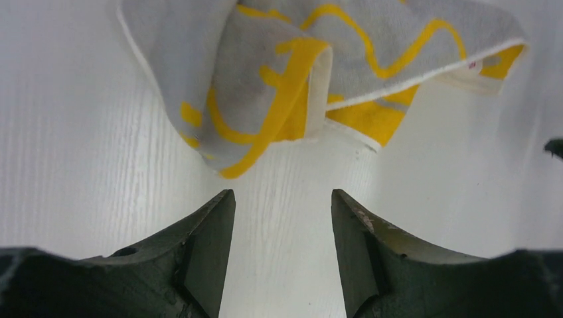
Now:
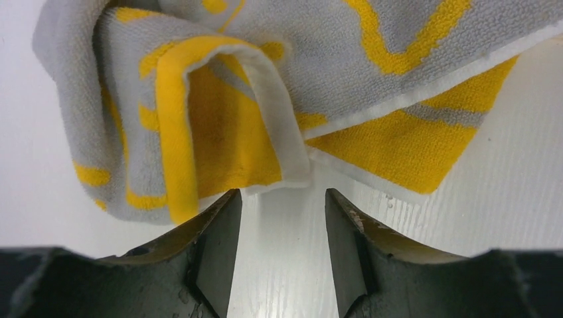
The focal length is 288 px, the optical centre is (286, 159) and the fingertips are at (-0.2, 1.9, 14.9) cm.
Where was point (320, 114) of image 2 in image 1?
[341, 95]
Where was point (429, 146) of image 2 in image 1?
[386, 120]
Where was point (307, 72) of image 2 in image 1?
[336, 70]
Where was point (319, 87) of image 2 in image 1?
[343, 79]
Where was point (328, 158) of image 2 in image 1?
[335, 123]
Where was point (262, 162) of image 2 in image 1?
[295, 124]
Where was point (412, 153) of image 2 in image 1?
[379, 123]
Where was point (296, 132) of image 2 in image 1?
[324, 105]
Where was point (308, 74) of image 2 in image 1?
[337, 71]
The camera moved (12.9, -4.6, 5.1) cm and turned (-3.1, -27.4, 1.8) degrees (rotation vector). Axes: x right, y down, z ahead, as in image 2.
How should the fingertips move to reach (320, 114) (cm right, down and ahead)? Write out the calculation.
Match in image 1: (341, 95)
Lens distortion: small
With the camera's turn undone = (341, 95) rotated by (3.1, 27.4, -1.8) degrees = (512, 55)
Shift in x = 512 - 320 = 192 px
Pixels from centre = 512 - 286 = 226 px
Depth = (focal length * move right - pixels from centre * move ahead) / shift = (288 * 12.9 - 226 * 5.1) / 192 = (3715.2 - 1152.6) / 192 = 2562.6 / 192 = 13.3 cm
Right of the camera = (x - centre x) * depth / focal length = (320 - 286) * 13.3 / 288 = 1.6 cm
Down from the camera = (y - centre y) * depth / focal length = (114 - 159) * 13.3 / 288 = -2.1 cm
Offset = (right, down, depth) - fingertips = (1.6, -2.1, 13.3) - (-0.2, 1.9, 14.9) = (1.8, -4.0, -1.6) cm
Would the fingertips close on that exact spot? no
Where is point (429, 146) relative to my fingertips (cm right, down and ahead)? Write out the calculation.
Match in image 1: (386, 120)
Lens distortion: small
With the camera's turn undone = (386, 120) rotated by (3.1, 27.4, -1.8) degrees = (590, 79)
Shift in x = 590 - 429 = 161 px
Pixels from centre = 590 - 286 = 304 px
Depth = (focal length * move right - pixels from centre * move ahead) / shift = (288 * 12.9 - 304 * 5.1) / 161 = (3715.2 - 1550.4) / 161 = 2164.8 / 161 = 13.4 cm
Right of the camera = (x - centre x) * depth / focal length = (429 - 286) * 13.4 / 288 = 6.7 cm
Down from the camera = (y - centre y) * depth / focal length = (146 - 159) * 13.4 / 288 = -0.6 cm
Offset = (right, down, depth) - fingertips = (6.7, -0.6, 13.4) - (-0.2, 1.9, 14.9) = (6.9, -2.5, -1.5) cm
Would the fingertips close on that exact spot? no
